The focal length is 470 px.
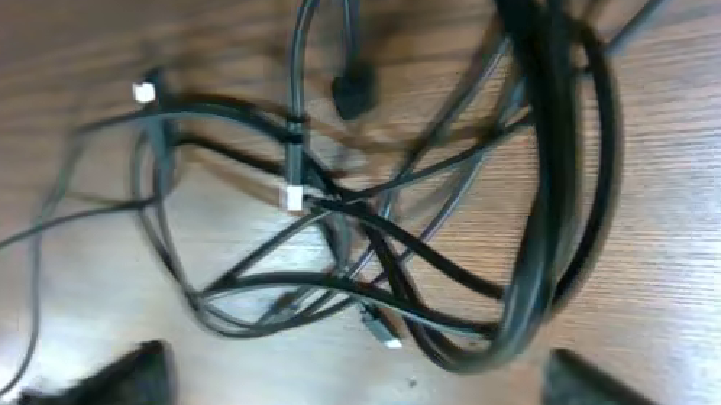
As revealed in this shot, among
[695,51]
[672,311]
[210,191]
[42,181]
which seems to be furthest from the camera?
[42,181]

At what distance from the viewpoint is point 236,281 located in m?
0.257

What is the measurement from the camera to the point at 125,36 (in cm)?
18.6

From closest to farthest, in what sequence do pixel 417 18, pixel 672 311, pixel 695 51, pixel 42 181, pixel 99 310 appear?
pixel 695 51, pixel 417 18, pixel 672 311, pixel 42 181, pixel 99 310

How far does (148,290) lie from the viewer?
305mm

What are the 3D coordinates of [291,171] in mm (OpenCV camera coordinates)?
(-26, -12, 182)

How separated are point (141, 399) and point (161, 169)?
164mm

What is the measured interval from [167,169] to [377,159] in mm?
112

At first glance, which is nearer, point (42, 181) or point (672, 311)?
point (672, 311)

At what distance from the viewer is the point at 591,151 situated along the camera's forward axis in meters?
0.138

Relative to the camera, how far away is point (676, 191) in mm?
135

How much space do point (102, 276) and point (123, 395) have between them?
0.285 m

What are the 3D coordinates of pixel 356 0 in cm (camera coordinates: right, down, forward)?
(-0.1, -6.1, 14.0)

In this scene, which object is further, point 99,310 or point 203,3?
point 99,310

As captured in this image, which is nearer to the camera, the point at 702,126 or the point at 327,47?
the point at 702,126

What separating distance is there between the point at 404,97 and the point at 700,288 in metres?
0.113

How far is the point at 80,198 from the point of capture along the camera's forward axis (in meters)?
0.274

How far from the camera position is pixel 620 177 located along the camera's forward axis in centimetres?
13.7

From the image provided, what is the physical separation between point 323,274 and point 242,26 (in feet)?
0.377

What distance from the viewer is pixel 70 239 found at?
12.17 inches

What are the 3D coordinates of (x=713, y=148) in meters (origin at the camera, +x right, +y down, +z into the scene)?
(0.094, -0.015, 0.124)

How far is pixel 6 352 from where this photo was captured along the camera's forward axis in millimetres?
543
